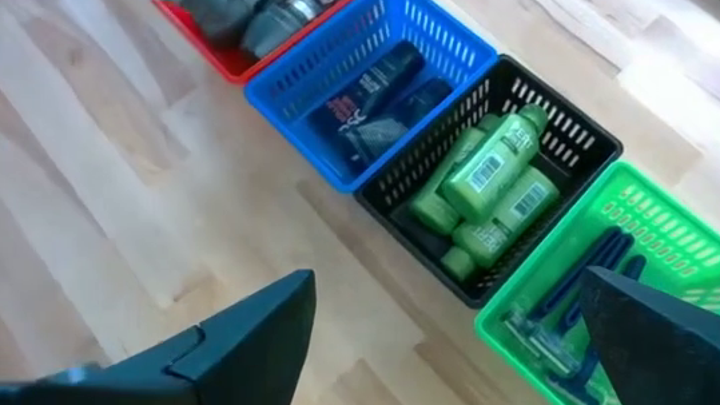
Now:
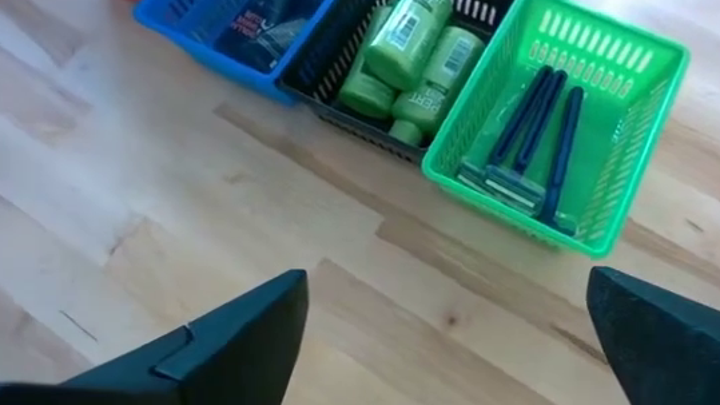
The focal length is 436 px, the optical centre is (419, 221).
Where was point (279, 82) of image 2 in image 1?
[358, 193]
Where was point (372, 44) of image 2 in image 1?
[452, 180]
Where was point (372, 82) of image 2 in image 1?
[442, 204]
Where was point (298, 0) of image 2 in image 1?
[392, 97]
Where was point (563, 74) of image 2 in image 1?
[630, 238]
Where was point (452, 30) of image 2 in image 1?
[531, 170]
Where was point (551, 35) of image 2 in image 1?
[628, 204]
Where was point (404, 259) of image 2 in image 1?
[432, 381]
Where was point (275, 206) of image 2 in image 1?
[328, 295]
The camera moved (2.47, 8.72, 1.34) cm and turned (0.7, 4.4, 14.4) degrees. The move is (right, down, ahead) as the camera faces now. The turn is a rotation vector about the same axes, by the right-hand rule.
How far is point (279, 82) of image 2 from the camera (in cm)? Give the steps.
Match in image 1: (358, 193)
Lens distortion: small
Without the rotation = (358, 193) rotated by (-0.7, -4.4, -14.4) degrees = (319, 218)
Parallax in y = 218 - 82 = 136 px
Pixels from centre = 218 - 221 = -3 px
Depth = (focal length * move down - pixels from centre * move ahead) / parallax = (436 * 8.72 - (-3) * 1.34) / 136 = (3801.92 - (-4.02)) / 136 = 3805.94 / 136 = 28.0 cm
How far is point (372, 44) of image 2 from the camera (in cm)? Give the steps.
Match in image 1: (452, 180)
Lens distortion: small
Without the rotation = (452, 180) rotated by (-0.7, -4.4, -14.4) degrees = (408, 183)
Parallax in y = 183 - 44 = 139 px
Pixels from centre = 183 - 221 = -38 px
Depth = (focal length * move down - pixels from centre * move ahead) / parallax = (436 * 8.72 - (-38) * 1.34) / 139 = (3801.92 - (-50.92)) / 139 = 3852.84 / 139 = 27.7 cm
